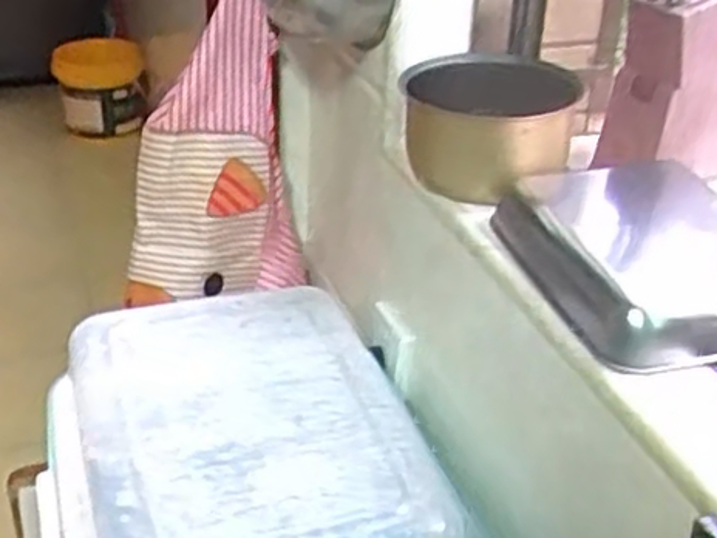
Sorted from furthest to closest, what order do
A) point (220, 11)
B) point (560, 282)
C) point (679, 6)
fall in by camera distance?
point (220, 11) > point (679, 6) > point (560, 282)

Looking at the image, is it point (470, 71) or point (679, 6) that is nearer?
point (679, 6)

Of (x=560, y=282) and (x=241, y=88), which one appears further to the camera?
(x=241, y=88)

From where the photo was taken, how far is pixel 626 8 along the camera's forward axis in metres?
1.009

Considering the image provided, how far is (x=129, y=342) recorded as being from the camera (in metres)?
0.942

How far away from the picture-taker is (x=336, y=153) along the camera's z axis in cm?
121.6

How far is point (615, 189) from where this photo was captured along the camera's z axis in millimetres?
941

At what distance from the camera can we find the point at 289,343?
3.095 ft

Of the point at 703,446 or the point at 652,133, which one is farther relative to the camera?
the point at 652,133

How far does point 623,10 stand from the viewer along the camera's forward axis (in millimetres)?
1028

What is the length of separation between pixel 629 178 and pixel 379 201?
34.7 cm

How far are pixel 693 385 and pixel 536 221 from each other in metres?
0.202

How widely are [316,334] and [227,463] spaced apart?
0.190 metres

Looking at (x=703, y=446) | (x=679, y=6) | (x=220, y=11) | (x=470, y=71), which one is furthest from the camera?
(x=220, y=11)

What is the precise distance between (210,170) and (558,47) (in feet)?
1.419

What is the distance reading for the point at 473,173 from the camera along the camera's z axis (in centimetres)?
99.6

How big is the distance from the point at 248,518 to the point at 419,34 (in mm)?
544

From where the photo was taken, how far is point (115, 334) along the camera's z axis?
943 millimetres

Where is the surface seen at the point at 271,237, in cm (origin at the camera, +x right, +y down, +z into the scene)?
(-10.9, -4.0, 128.2)

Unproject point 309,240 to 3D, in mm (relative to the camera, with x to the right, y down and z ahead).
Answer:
(-63, -37, 1333)

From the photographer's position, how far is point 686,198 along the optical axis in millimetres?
900

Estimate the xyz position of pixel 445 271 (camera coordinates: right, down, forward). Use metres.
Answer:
(0.101, 0.003, 1.180)

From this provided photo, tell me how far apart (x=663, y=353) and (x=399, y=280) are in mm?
549
